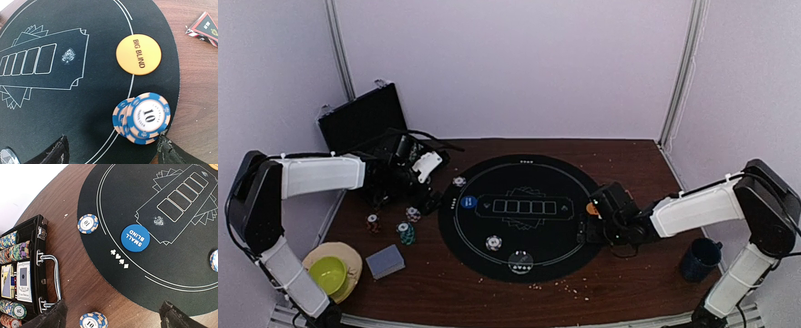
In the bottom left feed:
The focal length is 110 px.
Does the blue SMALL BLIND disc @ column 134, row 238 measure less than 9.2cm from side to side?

Yes.

